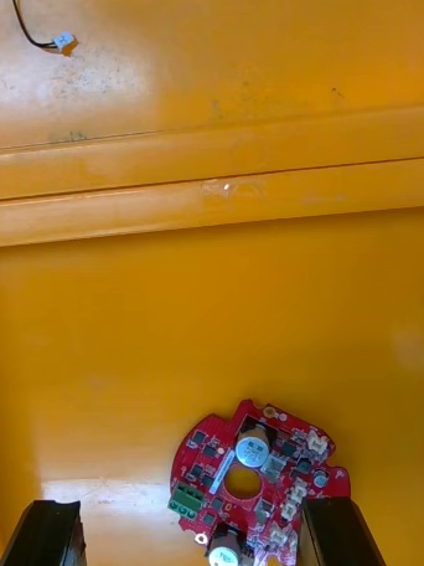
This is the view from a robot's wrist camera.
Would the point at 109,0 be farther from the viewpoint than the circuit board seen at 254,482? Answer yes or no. no
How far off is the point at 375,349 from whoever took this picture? Approximately 23.9 cm.
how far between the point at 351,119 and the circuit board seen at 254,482 About 18.5 cm.
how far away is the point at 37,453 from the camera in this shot Around 25.7 cm.
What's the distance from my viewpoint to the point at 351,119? Around 15.2 cm.
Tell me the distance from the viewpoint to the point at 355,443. Maybe 25.2 cm.
